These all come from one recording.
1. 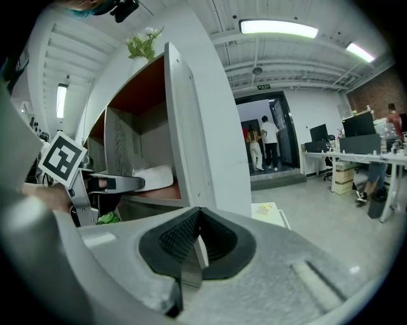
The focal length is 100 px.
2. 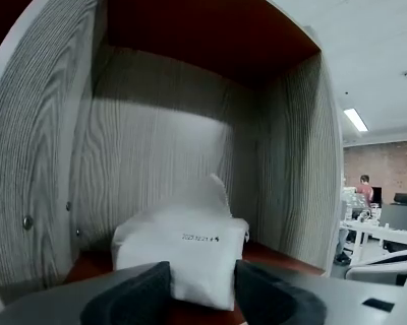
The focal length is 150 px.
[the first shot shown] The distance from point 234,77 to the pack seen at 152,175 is 2785 millimeters.
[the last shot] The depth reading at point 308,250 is 140 millimeters.
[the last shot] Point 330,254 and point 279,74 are 250 millimeters apart.
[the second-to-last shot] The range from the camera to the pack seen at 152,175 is 197 millimeters.
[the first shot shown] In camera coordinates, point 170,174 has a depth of 222 millimeters.
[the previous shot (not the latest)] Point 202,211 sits 94 millimeters from the camera.
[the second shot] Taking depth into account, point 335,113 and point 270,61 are 110 millimeters apart.
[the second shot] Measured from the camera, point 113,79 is 166 millimeters away.
